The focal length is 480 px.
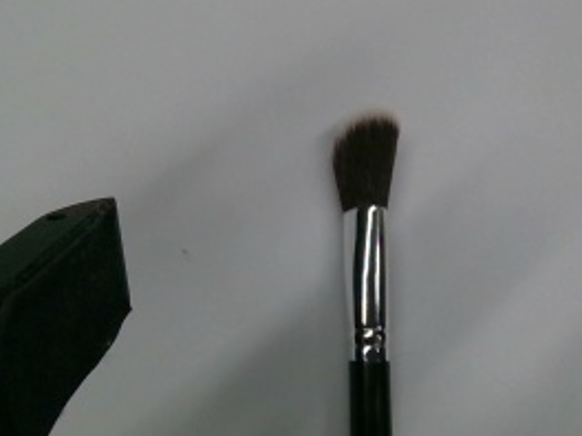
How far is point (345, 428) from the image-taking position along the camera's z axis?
0.465ft

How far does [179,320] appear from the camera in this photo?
0.496 ft

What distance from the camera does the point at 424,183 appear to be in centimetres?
16.5

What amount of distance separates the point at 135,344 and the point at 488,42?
0.169m

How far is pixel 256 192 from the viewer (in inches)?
6.46

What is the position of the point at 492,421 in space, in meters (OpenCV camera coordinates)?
(0.062, 0.063, 0.142)

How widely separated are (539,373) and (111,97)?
172 mm

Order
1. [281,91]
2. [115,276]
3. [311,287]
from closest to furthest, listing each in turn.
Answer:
[115,276], [311,287], [281,91]

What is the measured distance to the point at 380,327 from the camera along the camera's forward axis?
0.147m

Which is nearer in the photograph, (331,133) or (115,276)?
(115,276)

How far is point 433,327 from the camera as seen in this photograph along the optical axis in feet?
0.494

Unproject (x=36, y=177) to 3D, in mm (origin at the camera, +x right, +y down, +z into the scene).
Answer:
(-84, -14, 165)

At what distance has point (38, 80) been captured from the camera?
0.176 m

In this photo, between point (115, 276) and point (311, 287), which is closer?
point (115, 276)

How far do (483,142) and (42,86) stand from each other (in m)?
0.159

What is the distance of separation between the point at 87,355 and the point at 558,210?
0.506ft

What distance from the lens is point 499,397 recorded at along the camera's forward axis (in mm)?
144
